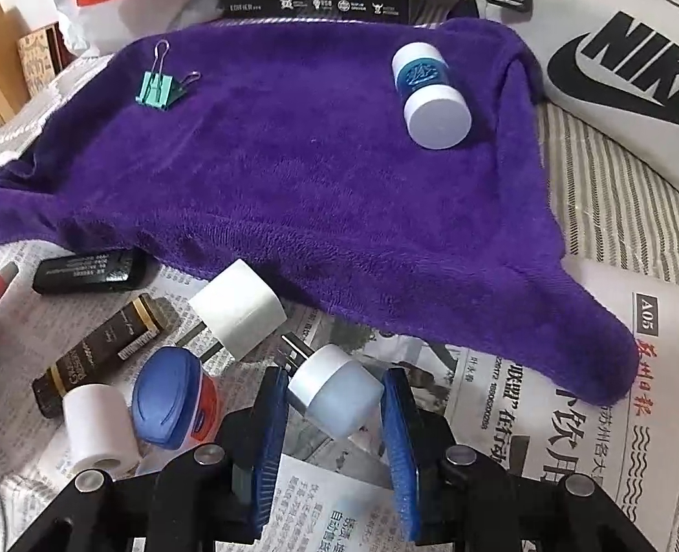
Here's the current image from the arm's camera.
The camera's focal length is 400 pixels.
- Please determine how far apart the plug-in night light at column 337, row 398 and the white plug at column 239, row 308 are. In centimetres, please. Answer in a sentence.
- That's roughly 5.9 centimeters.
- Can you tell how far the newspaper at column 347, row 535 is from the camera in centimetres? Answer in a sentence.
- I'd say 12.0 centimeters.
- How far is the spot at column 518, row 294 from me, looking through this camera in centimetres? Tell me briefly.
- Around 12.8 centimeters.
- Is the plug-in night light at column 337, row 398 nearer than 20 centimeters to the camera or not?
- yep
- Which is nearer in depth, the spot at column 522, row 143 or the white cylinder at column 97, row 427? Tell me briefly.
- Going with the white cylinder at column 97, row 427.
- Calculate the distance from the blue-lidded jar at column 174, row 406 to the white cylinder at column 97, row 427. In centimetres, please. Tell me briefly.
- Somewhere around 3.9 centimeters.
